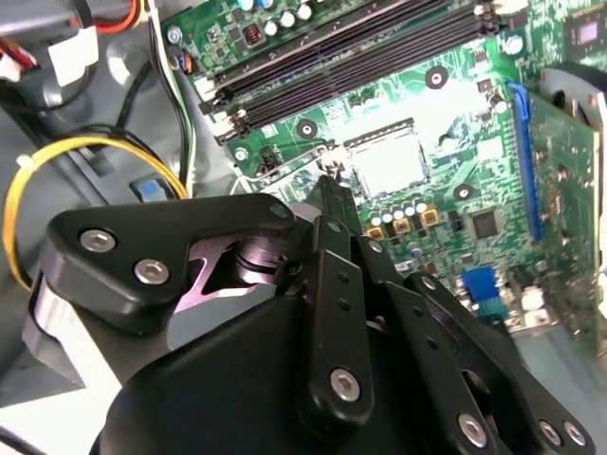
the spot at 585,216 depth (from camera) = 16.6cm
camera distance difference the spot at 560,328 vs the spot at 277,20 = 5.5cm
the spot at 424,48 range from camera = 18.8cm
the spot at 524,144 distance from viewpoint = 20.6cm
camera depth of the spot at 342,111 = 21.3cm
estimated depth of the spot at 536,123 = 18.7cm
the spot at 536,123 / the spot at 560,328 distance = 13.7cm
